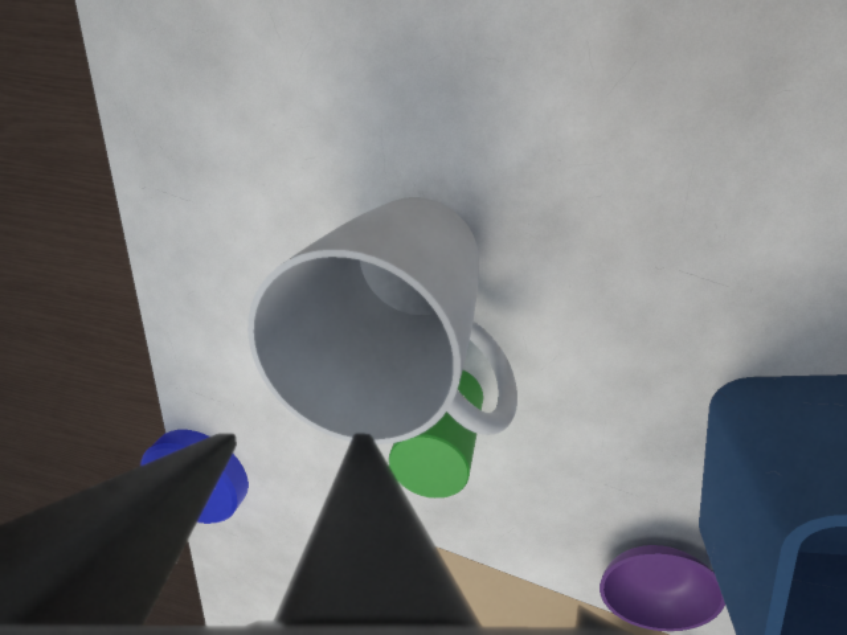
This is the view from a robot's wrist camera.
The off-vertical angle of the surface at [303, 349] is 1°.
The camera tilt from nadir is 29°.
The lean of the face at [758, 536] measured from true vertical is 0°.
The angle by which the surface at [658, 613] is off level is 55°.
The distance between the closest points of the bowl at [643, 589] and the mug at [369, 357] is 6.7 inches.
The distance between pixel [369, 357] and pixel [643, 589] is 11.3 inches.
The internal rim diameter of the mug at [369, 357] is 3.2 inches.
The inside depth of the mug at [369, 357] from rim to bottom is 4.3 inches.
